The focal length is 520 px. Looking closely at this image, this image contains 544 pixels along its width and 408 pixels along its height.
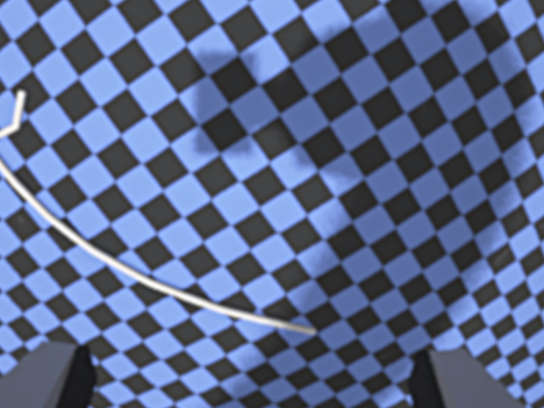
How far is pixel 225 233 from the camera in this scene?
22.1cm

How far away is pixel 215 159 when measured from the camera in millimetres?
207

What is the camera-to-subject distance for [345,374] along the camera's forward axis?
26.0 cm

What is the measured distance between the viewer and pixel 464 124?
0.686 feet

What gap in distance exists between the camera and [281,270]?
0.231 m

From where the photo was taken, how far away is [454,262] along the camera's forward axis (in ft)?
0.777

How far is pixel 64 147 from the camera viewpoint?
20.1 centimetres
